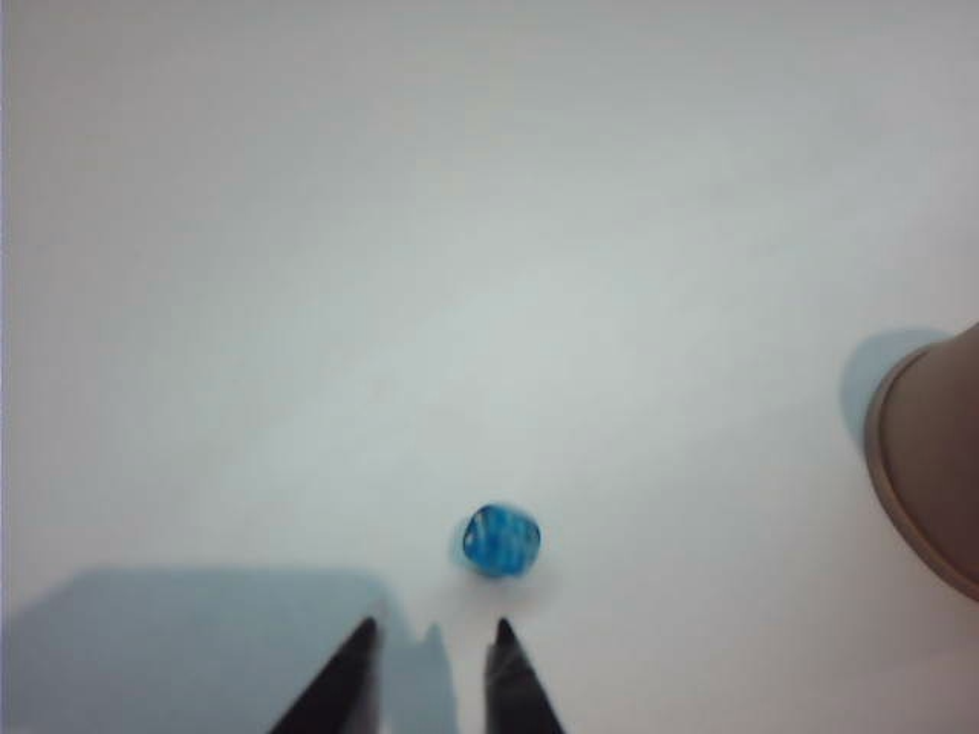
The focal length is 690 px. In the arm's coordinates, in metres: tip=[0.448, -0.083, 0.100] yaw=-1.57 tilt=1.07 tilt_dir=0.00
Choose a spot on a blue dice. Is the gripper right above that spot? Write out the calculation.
Blue dice: at (500, 539)
Going straight down, the gripper lands at: (454, 700)
Gap right in the image ≈ 0.009 m
Gap up in the image ≈ 0.030 m
Image right, in the arm's axes = (cos(yaw), sin(yaw)) = (cos(-1.57), sin(-1.57)) = (0.001, -1.000)
Image up, in the arm's axes = (-sin(yaw), cos(yaw)) = (1.000, 0.001)
Move = gap right × image right + gap up × image up = 0.009 × (0.001, -1.000) + 0.030 × (1.000, 0.001) = (0.030, -0.009) m
Target = tip + move = (0.448, -0.083) + (0.030, -0.009) = (0.478, -0.092) m
Length of the move = √(0.030² + (-0.009)²) = 0.031 m
Lined up (within 0.02 m)? 0.031 ≥ 0.02, so no
